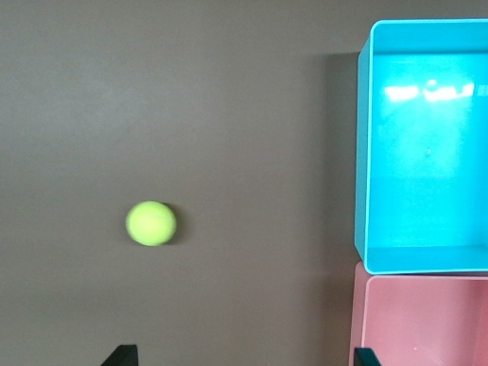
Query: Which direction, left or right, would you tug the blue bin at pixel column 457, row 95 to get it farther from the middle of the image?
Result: right
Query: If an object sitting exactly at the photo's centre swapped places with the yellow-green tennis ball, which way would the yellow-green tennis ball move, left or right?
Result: right
